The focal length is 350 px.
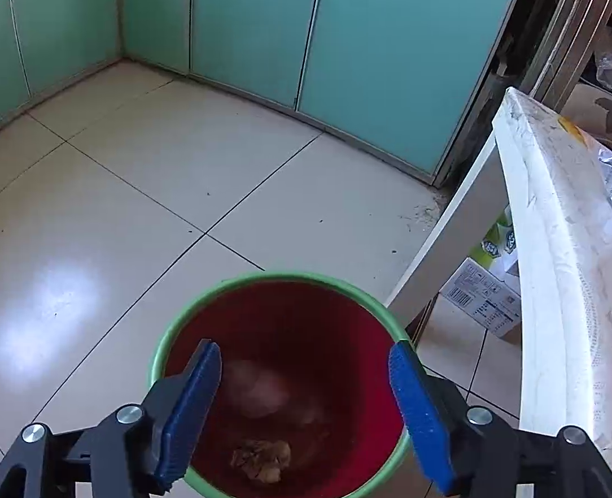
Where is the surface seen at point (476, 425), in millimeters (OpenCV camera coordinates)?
(40, 41, 67)

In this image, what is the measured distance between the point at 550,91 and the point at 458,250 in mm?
282

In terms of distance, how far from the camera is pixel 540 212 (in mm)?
179

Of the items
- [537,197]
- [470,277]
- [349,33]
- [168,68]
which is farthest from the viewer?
[168,68]

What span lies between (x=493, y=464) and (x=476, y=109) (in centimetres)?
78.9

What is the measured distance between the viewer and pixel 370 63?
72.0 centimetres

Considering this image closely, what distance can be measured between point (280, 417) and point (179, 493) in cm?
20.1

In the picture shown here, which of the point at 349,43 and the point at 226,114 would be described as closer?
the point at 349,43

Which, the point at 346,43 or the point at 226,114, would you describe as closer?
the point at 346,43

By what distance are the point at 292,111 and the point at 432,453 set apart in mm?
970

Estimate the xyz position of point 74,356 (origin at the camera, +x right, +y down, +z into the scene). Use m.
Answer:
(-0.391, 0.177, 0.471)

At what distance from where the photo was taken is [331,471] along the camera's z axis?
33.4 cm

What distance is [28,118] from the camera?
837mm

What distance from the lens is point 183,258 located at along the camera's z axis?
0.63 metres

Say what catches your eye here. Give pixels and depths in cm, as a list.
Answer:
- crumpled brown wrapper [263, 459]: 35.8 cm
- white desk [582, 311]: 11.8 cm

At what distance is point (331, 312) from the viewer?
0.37m

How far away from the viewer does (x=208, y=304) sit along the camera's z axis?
320 mm

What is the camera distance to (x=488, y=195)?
13.51 inches
